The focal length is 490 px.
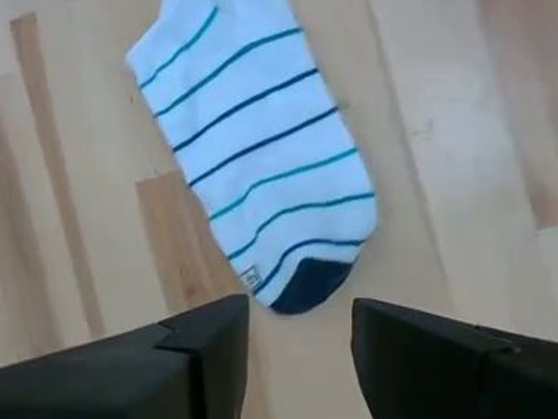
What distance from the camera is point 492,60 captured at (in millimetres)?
225

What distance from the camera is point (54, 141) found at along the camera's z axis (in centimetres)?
24.7

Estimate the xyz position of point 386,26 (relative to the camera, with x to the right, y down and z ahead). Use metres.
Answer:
(0.049, -0.084, 0.231)

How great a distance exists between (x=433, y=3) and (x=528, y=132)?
0.238 feet

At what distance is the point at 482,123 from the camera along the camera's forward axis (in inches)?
8.85

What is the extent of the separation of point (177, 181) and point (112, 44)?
3.04 inches

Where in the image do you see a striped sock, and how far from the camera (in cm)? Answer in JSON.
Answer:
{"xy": [253, 133], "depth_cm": 22.9}

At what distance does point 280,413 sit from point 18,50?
229mm

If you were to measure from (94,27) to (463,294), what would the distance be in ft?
0.727

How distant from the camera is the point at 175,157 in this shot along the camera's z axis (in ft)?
0.776

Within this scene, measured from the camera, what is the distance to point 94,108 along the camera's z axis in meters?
0.245

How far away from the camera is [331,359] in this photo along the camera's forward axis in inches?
9.04

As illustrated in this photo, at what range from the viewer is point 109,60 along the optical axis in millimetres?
244

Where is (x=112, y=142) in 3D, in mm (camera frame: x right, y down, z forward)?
(-84, -33, 243)

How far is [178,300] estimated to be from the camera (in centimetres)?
23.8
